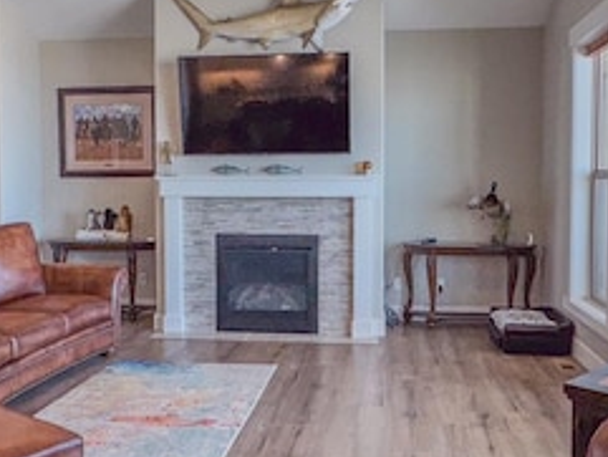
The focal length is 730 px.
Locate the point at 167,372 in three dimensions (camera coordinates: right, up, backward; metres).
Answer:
(-0.84, -0.88, -4.49)

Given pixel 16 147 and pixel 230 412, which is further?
pixel 16 147

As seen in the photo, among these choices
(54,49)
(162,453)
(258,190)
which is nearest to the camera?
(162,453)

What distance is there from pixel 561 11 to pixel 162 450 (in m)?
4.29

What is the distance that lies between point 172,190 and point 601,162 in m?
3.13

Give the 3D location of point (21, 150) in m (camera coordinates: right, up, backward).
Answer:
(-2.42, 0.67, -6.22)

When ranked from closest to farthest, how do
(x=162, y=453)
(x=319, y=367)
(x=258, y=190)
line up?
(x=162, y=453) < (x=319, y=367) < (x=258, y=190)

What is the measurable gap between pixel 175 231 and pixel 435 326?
220cm

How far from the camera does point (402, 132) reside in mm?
6231

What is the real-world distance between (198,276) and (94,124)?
1.86 metres

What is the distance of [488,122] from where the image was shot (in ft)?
20.1

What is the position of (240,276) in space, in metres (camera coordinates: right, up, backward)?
(-0.49, -0.37, -5.60)

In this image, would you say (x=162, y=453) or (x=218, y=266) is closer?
(x=162, y=453)

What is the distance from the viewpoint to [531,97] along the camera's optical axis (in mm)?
6076

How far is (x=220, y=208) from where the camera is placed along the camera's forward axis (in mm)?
5599

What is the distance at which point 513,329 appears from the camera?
497 cm

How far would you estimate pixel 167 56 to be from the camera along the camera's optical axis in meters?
5.61

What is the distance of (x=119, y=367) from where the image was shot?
4610mm

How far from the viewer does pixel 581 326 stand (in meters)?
4.86

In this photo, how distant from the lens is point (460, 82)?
20.1 ft

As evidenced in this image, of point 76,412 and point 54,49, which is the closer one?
point 76,412

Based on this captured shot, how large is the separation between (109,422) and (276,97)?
111 inches

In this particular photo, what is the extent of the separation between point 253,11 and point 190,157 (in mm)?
1224
